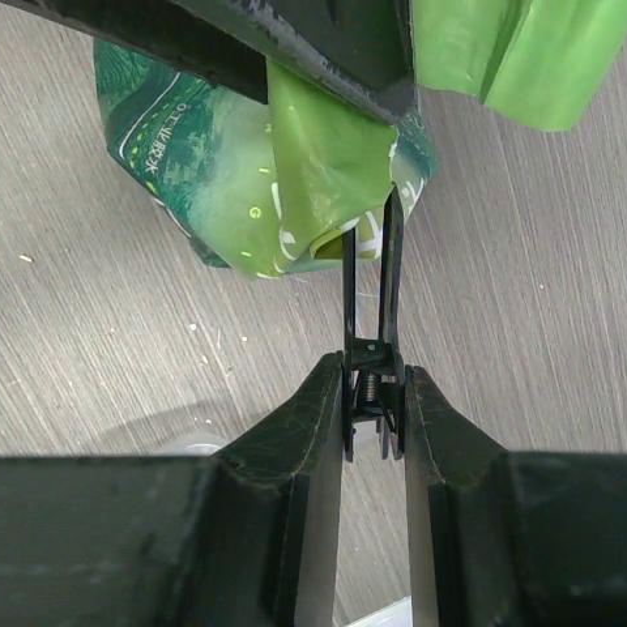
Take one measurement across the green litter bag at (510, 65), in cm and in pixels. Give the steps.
True size ≈ 4.2 cm
Opposite edges: (416, 65), (609, 65)
Size in pixels = 609 - 416 = 193 px
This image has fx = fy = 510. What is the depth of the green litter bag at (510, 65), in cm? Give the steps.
Depth = focal length * true size / size in pixels = 510 * 4.2 / 193 = 11.1 cm
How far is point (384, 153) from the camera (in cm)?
12.2
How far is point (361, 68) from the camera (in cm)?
10.7
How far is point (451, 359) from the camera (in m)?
0.357
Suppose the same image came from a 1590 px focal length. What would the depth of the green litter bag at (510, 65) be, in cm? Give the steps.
Depth = focal length * true size / size in pixels = 1590 * 4.2 / 193 = 34.6 cm
